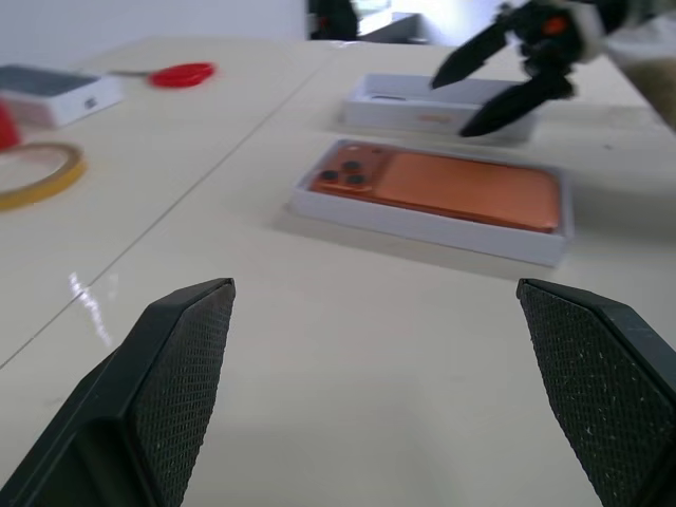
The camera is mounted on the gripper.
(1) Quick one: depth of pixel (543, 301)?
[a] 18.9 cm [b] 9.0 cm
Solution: [b] 9.0 cm
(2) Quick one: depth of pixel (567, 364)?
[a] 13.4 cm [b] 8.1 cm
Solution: [b] 8.1 cm
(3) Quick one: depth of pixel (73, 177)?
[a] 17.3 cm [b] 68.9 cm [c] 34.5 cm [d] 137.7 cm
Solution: [c] 34.5 cm
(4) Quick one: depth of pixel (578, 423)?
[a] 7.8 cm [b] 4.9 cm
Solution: [a] 7.8 cm
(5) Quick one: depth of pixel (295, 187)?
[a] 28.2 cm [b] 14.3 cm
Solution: [a] 28.2 cm
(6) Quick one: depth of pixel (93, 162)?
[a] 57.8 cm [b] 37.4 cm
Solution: [b] 37.4 cm
